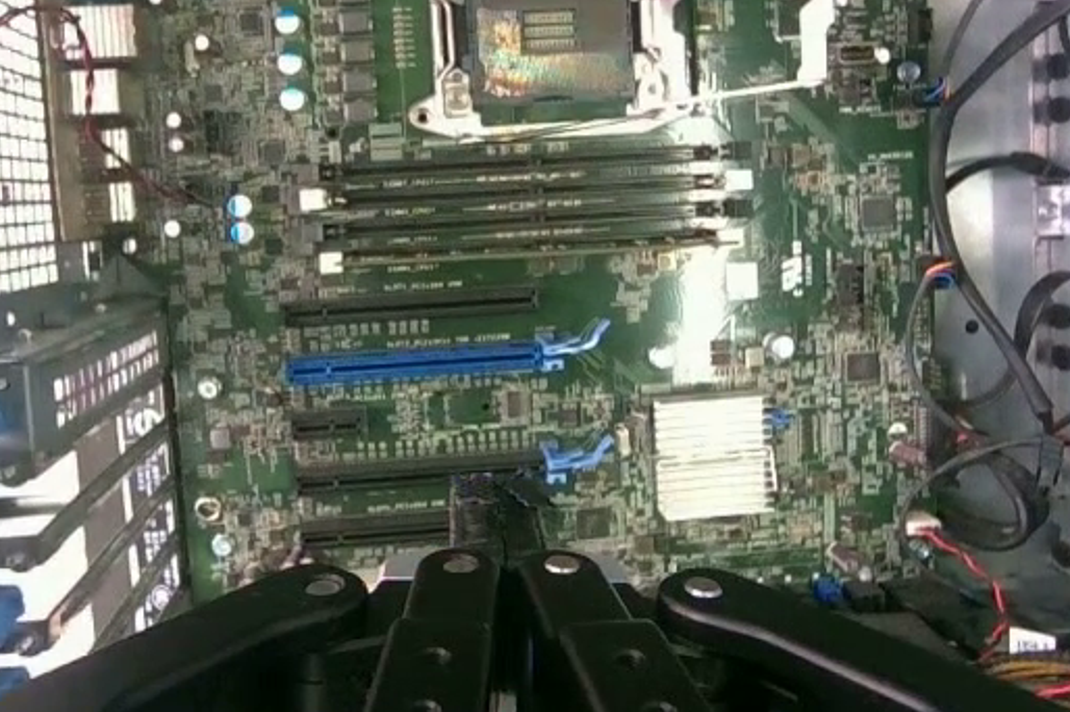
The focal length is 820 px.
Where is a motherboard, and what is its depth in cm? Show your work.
Position in the image: (527, 82)
Edge pixels: (141, 193), (923, 170)
Size in pixels = √((923 - 141)² + (193 - 170)²) = 782 px
True size ≈ 28.5 cm
Depth = focal length · true size / size in pixels = 820 · 28.5 / 782 = 29.9 cm
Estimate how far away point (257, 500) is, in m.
0.297
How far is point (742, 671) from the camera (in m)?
0.094
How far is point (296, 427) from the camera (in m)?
0.289
